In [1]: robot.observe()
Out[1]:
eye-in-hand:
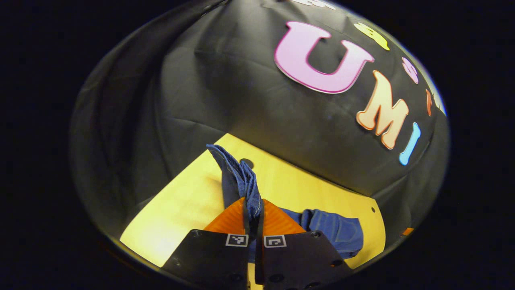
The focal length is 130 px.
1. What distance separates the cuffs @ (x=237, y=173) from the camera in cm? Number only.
17.9
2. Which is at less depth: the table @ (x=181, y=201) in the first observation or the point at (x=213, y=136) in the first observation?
table @ (x=181, y=201) in the first observation
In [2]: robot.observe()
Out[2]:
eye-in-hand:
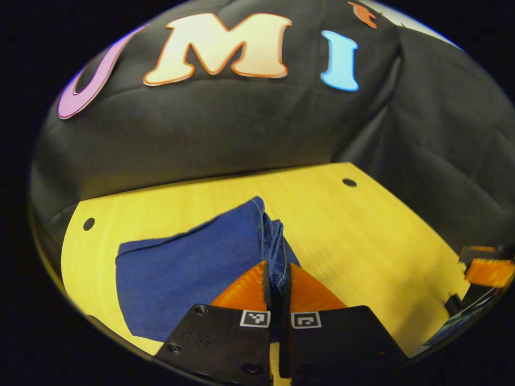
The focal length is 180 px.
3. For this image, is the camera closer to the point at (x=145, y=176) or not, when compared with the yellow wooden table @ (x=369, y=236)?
No.
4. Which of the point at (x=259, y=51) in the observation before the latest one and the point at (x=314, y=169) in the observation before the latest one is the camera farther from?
point at (x=314, y=169) in the observation before the latest one
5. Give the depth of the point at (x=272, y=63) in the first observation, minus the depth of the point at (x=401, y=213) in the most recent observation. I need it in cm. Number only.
-8.4
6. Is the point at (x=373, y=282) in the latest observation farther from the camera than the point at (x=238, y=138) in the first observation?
No.
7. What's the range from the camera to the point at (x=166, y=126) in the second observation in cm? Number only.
33.8
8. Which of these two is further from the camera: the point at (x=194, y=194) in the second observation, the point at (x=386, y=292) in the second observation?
point at (x=194, y=194) in the second observation
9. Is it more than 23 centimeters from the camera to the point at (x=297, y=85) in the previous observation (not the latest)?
Yes.
